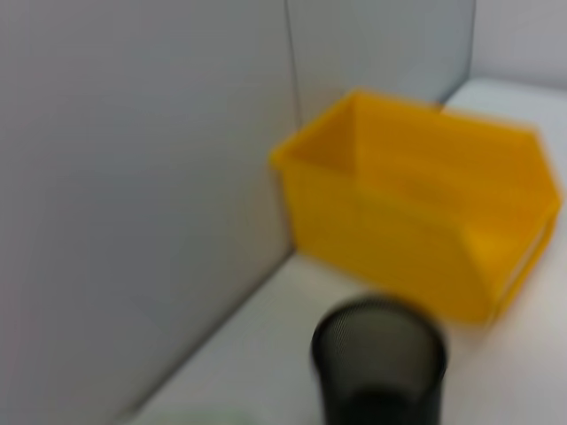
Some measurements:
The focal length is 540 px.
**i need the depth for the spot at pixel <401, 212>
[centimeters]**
41.7 centimeters

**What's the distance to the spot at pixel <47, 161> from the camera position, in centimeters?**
32.8 centimeters

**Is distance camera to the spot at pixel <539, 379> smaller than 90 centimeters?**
yes

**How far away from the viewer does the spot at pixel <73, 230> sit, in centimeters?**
35.6 centimeters

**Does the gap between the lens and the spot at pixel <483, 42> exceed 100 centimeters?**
no

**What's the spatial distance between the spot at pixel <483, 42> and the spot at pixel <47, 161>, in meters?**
0.665 meters

